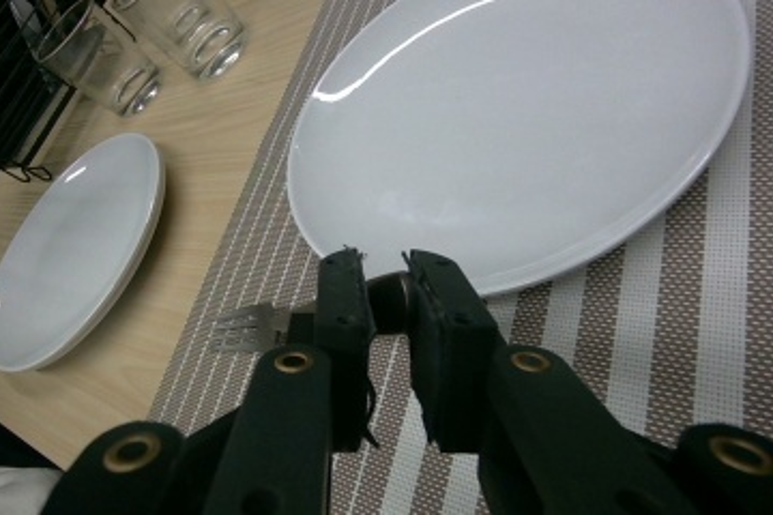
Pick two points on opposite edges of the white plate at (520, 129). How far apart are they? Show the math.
Real size: about 19.2 cm
Edges: (290, 148), (718, 148)
Size in the image = 718 - 290 = 428 px
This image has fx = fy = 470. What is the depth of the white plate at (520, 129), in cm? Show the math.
Distance = focal length * real size / size in the image = 470 * 19.2 / 428 = 21.1 cm
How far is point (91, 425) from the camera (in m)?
0.282
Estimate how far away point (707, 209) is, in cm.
16.0
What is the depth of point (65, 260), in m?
0.383
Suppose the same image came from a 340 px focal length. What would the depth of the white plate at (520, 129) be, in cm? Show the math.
Distance = focal length * real size / size in the image = 340 * 19.2 / 428 = 15.3 cm
